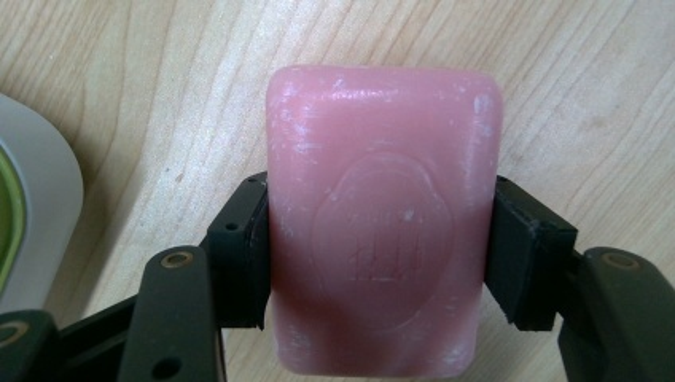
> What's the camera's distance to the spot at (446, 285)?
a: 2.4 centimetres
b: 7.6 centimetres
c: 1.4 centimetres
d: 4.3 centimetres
b: 7.6 centimetres
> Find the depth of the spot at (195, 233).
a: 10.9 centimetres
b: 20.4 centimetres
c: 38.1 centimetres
a: 10.9 centimetres
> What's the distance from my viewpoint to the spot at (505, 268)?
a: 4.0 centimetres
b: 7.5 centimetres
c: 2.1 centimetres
b: 7.5 centimetres
